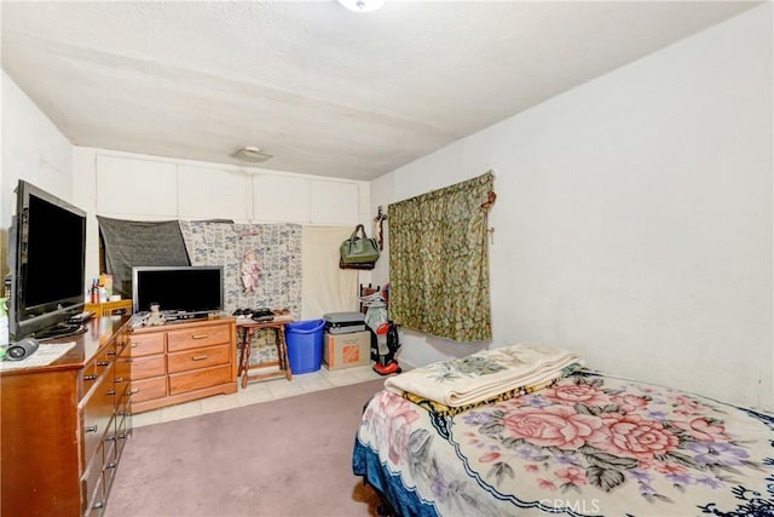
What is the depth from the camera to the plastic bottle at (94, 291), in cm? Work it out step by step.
Edges: (95, 278), (94, 303)
Real span across the view ≈ 21.0 cm
Span in the image = √((95 - 94)² + (303 - 278)²) = 25 px
Focal length ≈ 340 px
Distance from the camera = focal length · real span / span in the image = 340 · 21.0 / 25 = 285.6 cm
